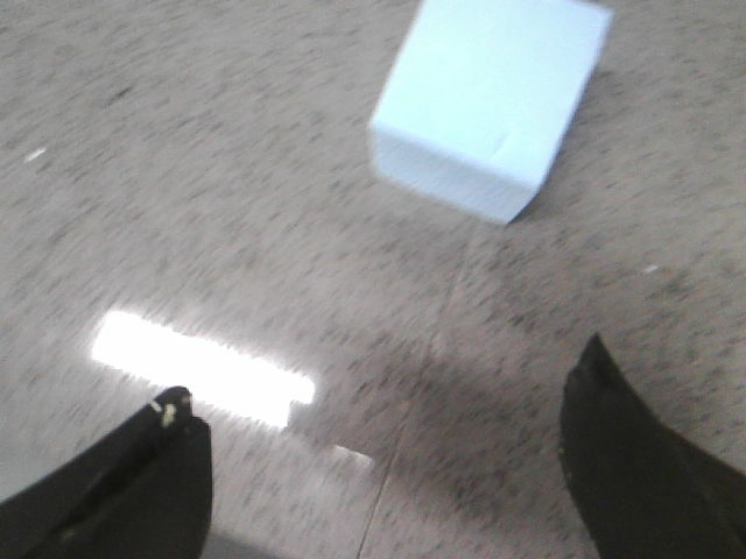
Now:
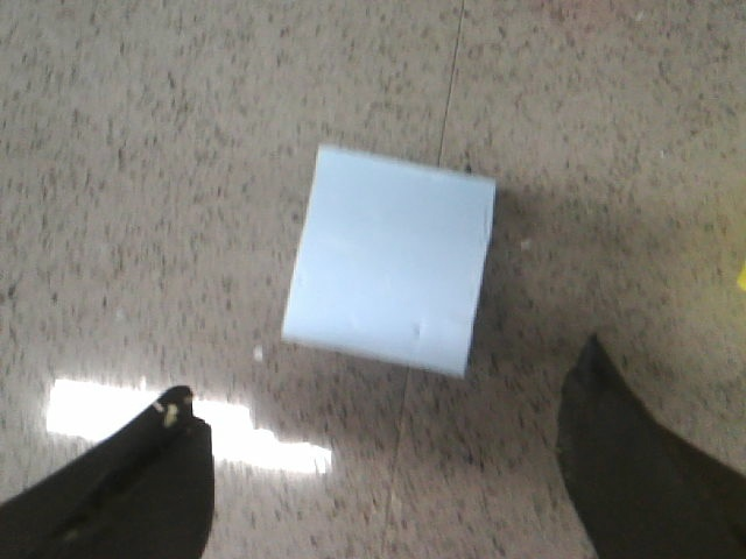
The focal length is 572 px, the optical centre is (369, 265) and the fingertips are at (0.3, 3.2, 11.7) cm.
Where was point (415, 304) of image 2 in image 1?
[502, 117]
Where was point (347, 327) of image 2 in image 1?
[431, 129]
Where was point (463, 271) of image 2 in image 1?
[557, 92]
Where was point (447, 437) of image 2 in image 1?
[500, 294]
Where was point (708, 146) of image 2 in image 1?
out of view
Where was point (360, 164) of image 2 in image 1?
out of view
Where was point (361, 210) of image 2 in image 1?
[468, 22]
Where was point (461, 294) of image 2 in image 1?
[550, 112]
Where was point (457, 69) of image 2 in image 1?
out of view
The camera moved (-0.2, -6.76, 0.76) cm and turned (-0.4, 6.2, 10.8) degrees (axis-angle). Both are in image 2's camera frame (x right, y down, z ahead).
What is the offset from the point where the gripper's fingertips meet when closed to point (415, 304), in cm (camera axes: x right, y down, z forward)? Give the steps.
Same point in image 1: (502, 117)
Lens distortion: small
Corrected for the turn = (502, 117) rotated by (0.4, -6.2, -10.8) degrees = (409, 99)
Parallax in y = 99 - 304 = -205 px
Pixels from centre = 99 - 265 = -166 px
Depth = (focal length * move down - pixels from centre * move ahead) / parallax = (572 * (-6.76) - (-166) * 0.76) / (-205) = (-3866.72 - (-126.16)) / (-205) = -3740.56 / (-205) = 18.2 cm
Right of the camera = (x - centre x) * depth / focal length = (415 - 369) * 18.2 / 572 = 1.5 cm
Down from the camera = (y - centre y) * depth / focal length = (304 - 265) * 18.2 / 572 = 1.2 cm
From the fingertips = (right, down, depth) - fingertips = (1.5, 1.2, 18.2) - (0.3, 3.2, 11.7) = (1.2, -2.0, 6.5) cm
Between the fingers? no
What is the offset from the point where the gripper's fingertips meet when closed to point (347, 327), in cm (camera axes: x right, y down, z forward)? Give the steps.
Same point in image 1: (431, 129)
Lens distortion: small
Corrected for the turn = (431, 129) rotated by (0.4, -6.2, -10.8) degrees = (342, 122)
Parallax in y = 122 - 327 = -205 px
Pixels from centre = 122 - 265 = -143 px
Depth = (focal length * move down - pixels from centre * move ahead) / parallax = (572 * (-6.76) - (-143) * 0.76) / (-205) = (-3866.72 - (-108.68)) / (-205) = -3758.04 / (-205) = 18.3 cm
Right of the camera = (x - centre x) * depth / focal length = (347 - 369) * 18.3 / 572 = -0.7 cm
Down from the camera = (y - centre y) * depth / focal length = (327 - 265) * 18.3 / 572 = 2.0 cm
From the fingertips = (right, down, depth) - fingertips = (-0.7, 2.0, 18.3) - (0.3, 3.2, 11.7) = (-1.0, -1.2, 6.6) cm
Between the fingers? no
